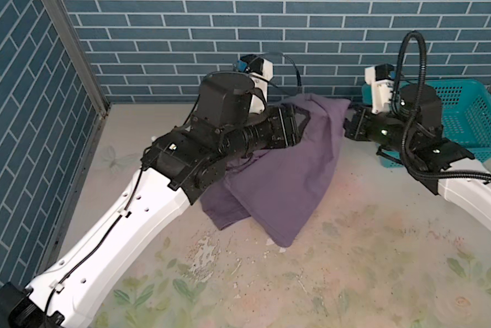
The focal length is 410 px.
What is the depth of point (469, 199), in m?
0.571
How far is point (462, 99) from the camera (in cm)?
118.4
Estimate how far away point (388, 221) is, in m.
0.992
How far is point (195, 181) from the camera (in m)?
0.494
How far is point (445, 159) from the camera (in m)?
0.623
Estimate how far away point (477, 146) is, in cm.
113.2
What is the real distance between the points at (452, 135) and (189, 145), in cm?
89.6
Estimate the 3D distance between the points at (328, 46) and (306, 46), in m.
0.060
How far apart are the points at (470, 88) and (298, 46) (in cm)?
51.0
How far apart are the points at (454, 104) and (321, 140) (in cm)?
59.9
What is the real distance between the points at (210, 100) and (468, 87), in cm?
91.8
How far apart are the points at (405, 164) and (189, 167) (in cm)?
34.9
